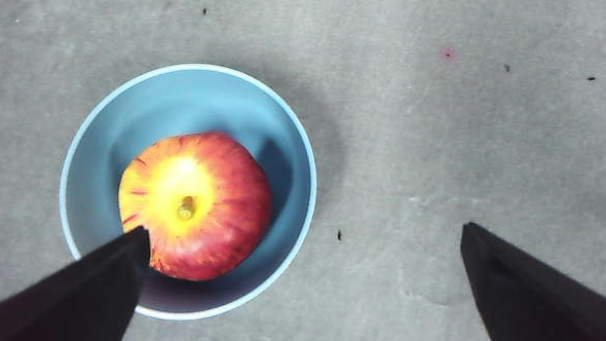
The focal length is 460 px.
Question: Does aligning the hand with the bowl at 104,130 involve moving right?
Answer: no

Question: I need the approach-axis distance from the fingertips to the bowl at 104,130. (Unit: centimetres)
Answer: Roughly 11.7 cm.

